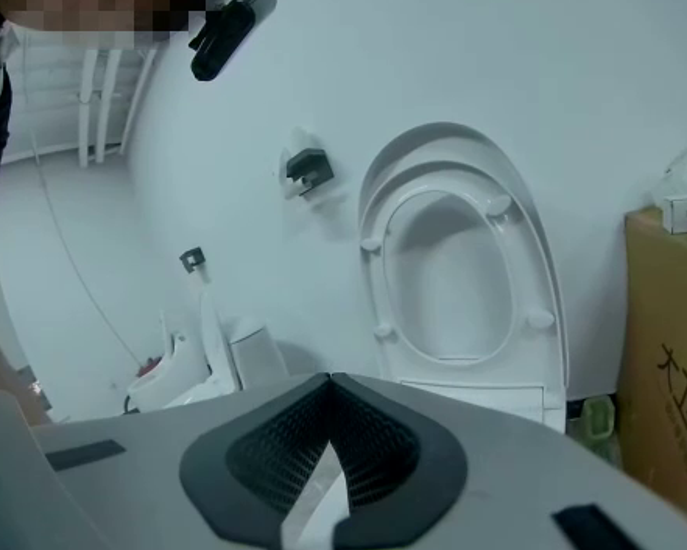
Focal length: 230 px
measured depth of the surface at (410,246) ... 47.5 cm.
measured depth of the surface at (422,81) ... 46.7 cm.
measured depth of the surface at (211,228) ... 120.4 cm.
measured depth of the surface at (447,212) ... 41.6 cm.
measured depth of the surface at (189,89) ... 91.8 cm.
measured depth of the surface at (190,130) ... 101.7 cm.
